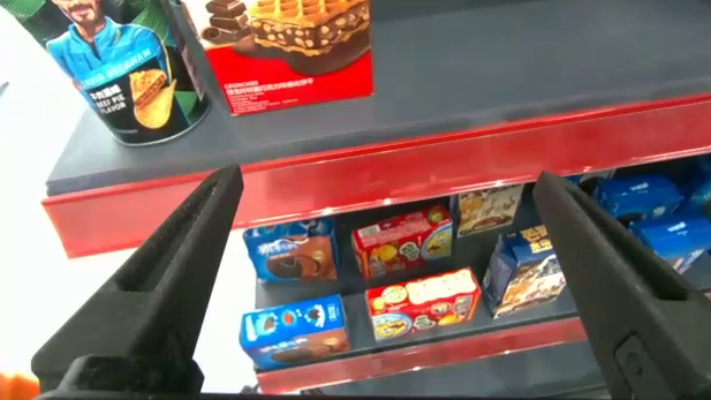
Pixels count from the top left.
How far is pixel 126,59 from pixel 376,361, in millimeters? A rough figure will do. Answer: 462 mm.
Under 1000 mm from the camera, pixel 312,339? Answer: Yes.
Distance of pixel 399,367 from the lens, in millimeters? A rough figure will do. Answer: 527 mm.
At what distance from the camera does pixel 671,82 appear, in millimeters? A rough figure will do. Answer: 227 mm.
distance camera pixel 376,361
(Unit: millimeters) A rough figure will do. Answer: 518 mm.
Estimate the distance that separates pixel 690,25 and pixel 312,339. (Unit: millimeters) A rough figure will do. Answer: 464 mm.
